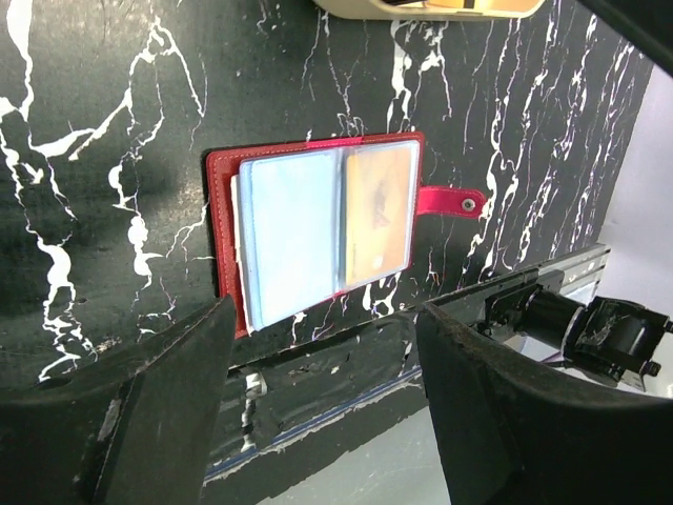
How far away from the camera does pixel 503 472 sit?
7.3cm

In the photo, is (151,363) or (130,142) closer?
(151,363)

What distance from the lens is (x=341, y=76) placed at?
0.231m

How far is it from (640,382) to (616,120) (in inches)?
13.60

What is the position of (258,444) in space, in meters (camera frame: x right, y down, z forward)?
(-0.049, 0.129, 0.281)

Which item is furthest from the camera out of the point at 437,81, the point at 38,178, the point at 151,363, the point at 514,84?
the point at 514,84

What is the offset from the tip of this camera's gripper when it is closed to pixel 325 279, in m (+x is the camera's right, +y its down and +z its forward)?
(0.000, -0.004, 0.109)

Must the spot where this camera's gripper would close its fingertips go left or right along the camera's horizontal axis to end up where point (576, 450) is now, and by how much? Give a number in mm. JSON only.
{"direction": "right", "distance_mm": 34}

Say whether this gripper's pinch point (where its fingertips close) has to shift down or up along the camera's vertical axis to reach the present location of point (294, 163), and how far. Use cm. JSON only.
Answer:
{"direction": "up", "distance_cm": 6.7}

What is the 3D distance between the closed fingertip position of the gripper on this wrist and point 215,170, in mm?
91

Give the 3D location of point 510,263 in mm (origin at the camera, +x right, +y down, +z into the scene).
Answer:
(203, 9, 460)

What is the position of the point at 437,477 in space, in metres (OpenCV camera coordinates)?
(0.140, 0.285, 0.526)

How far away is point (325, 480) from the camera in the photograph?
0.353 m

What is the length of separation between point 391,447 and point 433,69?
0.347m

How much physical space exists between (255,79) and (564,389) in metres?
0.185

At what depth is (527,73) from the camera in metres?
0.358

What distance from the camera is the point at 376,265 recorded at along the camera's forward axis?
11.31 inches

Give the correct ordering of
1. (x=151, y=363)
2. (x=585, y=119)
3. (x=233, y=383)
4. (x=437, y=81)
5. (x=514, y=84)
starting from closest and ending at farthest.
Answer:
(x=151, y=363) → (x=233, y=383) → (x=437, y=81) → (x=514, y=84) → (x=585, y=119)

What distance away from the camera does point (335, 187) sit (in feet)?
0.792

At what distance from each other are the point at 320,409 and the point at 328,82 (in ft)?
0.770

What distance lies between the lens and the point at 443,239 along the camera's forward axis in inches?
13.88

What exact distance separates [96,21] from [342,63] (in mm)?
123

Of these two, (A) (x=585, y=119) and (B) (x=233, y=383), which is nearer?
(B) (x=233, y=383)

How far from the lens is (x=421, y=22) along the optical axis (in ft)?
0.844

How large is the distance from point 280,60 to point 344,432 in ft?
0.935

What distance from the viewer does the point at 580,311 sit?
0.458 metres

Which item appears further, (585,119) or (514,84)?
(585,119)
